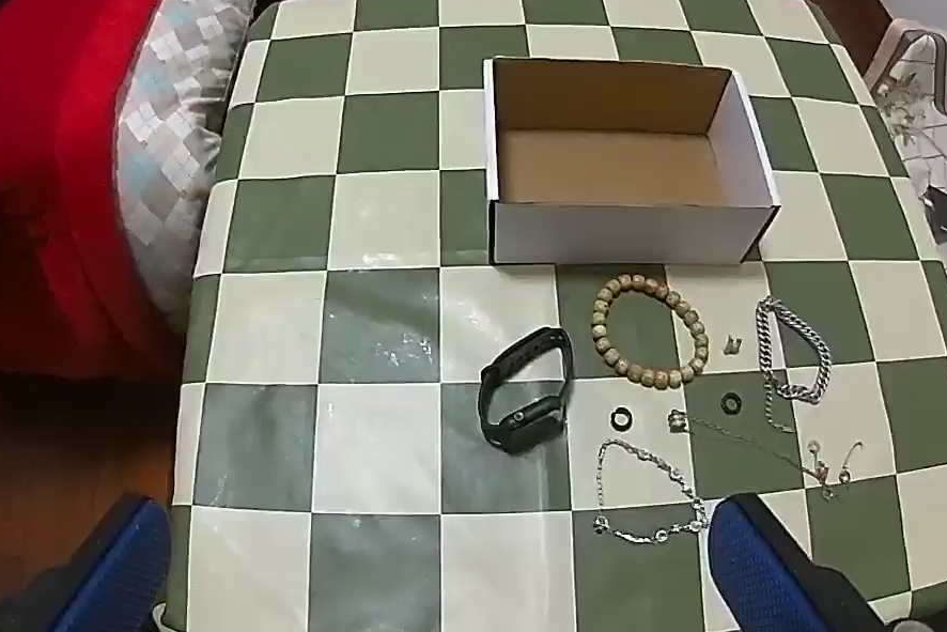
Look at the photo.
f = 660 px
(1) False or true: the cardboard box at (605, 160) is not smaller than the black watch in real life?
A: false B: true
Solution: B
(2) Could the robot's hand less easily wrap fully around the black watch than around the cardboard box at (605, 160)?
A: no B: yes
Solution: A
